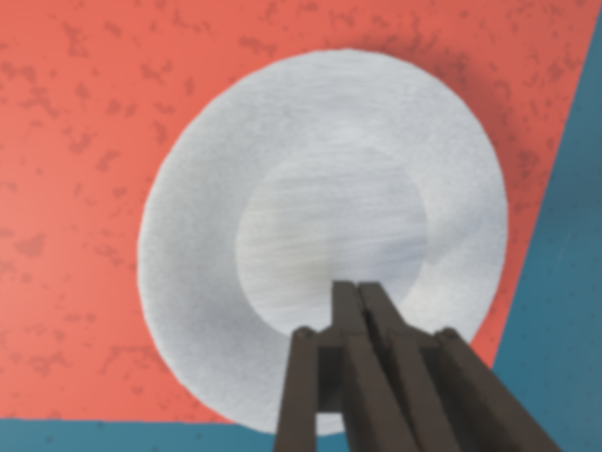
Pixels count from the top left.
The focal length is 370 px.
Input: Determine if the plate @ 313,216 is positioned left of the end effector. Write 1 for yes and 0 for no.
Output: 1
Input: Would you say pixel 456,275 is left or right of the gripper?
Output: right
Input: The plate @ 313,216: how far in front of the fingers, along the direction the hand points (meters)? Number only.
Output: 0.012
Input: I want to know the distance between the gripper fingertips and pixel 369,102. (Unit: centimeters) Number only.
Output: 8.6
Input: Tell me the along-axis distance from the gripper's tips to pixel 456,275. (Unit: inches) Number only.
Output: 1.0
